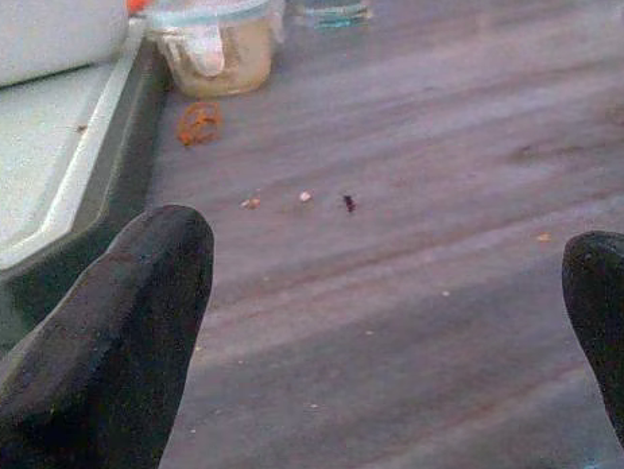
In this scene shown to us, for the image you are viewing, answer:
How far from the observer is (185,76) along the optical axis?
0.948 ft

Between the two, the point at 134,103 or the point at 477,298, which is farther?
the point at 134,103

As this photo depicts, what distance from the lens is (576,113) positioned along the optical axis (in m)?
0.230

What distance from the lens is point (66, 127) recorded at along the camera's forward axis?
0.747 feet

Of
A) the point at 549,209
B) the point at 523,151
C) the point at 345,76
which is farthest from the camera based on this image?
the point at 345,76

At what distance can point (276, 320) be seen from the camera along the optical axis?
154 mm

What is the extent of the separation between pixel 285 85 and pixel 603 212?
0.594 feet

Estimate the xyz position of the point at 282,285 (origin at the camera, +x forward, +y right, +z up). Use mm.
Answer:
(166, -9, -15)

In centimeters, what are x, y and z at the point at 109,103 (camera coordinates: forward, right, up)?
(24.3, -8.9, 5.8)

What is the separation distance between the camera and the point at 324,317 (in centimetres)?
15.3

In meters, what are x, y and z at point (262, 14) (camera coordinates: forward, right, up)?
(0.272, -0.025, 0.111)

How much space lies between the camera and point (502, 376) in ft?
0.427

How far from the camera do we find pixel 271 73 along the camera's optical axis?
31.4cm

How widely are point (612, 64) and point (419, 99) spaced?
0.347 ft

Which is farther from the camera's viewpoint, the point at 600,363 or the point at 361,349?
the point at 361,349

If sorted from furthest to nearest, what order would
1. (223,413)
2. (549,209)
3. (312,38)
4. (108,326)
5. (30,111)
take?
(312,38), (30,111), (549,209), (223,413), (108,326)

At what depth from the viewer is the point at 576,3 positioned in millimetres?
364

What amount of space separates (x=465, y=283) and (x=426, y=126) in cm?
10.3

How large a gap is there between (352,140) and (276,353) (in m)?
0.119

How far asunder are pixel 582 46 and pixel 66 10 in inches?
10.66

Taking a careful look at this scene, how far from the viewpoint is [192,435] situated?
129 mm
